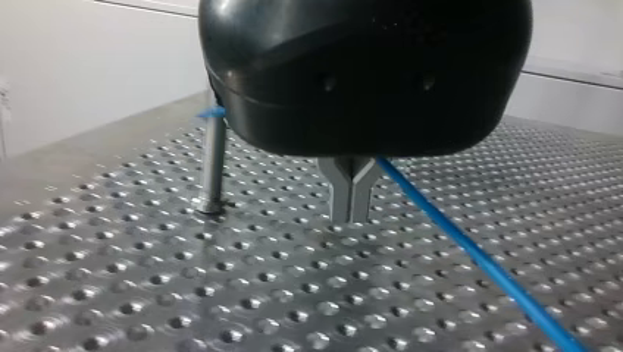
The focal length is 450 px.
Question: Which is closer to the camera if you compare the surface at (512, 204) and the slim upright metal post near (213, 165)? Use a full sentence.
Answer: Out of the surface at (512, 204) and the slim upright metal post near (213, 165), closest to the camera is the slim upright metal post near (213, 165).

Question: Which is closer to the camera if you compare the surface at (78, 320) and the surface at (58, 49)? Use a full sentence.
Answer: Out of the surface at (78, 320) and the surface at (58, 49), closest to the camera is the surface at (78, 320).

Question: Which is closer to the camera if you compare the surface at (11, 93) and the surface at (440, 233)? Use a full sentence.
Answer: Out of the surface at (11, 93) and the surface at (440, 233), closest to the camera is the surface at (440, 233).

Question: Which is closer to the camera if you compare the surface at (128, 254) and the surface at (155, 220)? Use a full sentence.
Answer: Out of the surface at (128, 254) and the surface at (155, 220), closest to the camera is the surface at (128, 254).

